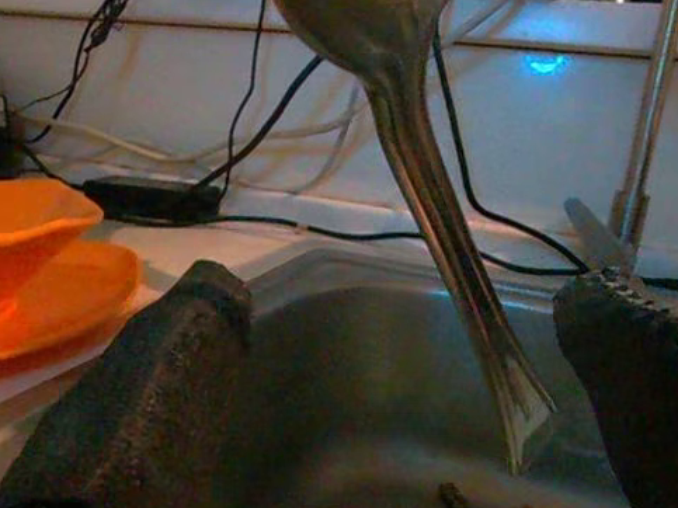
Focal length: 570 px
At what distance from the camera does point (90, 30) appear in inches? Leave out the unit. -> 24.5
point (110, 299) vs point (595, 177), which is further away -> point (595, 177)
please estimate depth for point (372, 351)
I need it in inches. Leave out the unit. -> 17.9
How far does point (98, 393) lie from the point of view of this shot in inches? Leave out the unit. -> 2.7
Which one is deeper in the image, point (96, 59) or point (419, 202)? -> point (96, 59)
